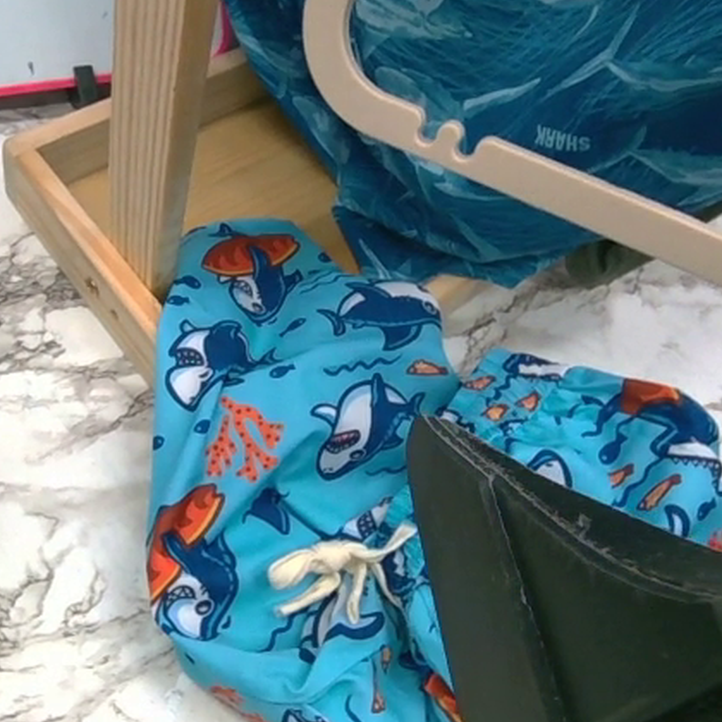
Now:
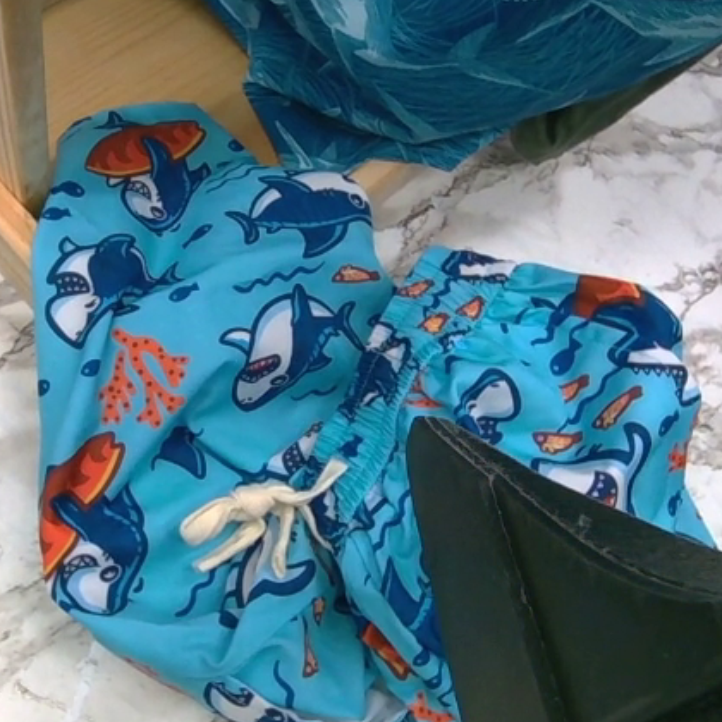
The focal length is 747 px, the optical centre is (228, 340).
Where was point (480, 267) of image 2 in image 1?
[537, 367]
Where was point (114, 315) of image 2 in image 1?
[223, 385]
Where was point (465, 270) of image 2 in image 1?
[523, 369]
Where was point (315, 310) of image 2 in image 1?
[390, 396]
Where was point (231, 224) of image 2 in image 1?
[322, 319]
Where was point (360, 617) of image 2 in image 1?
[424, 667]
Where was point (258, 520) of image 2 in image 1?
[335, 573]
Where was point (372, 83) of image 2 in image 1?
[447, 210]
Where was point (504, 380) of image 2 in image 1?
[557, 461]
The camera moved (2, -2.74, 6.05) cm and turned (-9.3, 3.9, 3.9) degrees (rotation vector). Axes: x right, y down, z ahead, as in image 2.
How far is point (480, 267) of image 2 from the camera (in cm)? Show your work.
In image 1: (537, 367)
Lens distortion: small
Without the rotation = (537, 367) rotated by (9.3, -3.9, -3.9) degrees = (479, 227)
Shift in y = 227 - 267 = -40 px
Pixels from centre = 227 - 340 = -113 px
Depth = (focal length * move down - pixels from centre * move ahead) / shift = (747 * (-2.74) - (-113) * 6.05) / (-40) = (-2046.78 - (-683.65)) / (-40) = -1363.13 / (-40) = 34.1 cm
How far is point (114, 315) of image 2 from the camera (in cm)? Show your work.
In image 1: (223, 385)
Lens distortion: small
Without the rotation = (223, 385) rotated by (9.3, -3.9, -3.9) degrees = (171, 265)
Shift in x = 171 - 114 = 57 px
Pixels from centre = 171 - 228 = -57 px
Depth = (focal length * move right - pixels from centre * move ahead) / shift = (747 * 2 - (-57) * 6.05) / 57 = (1494 - (-344.85)) / 57 = 1838.85 / 57 = 32.3 cm
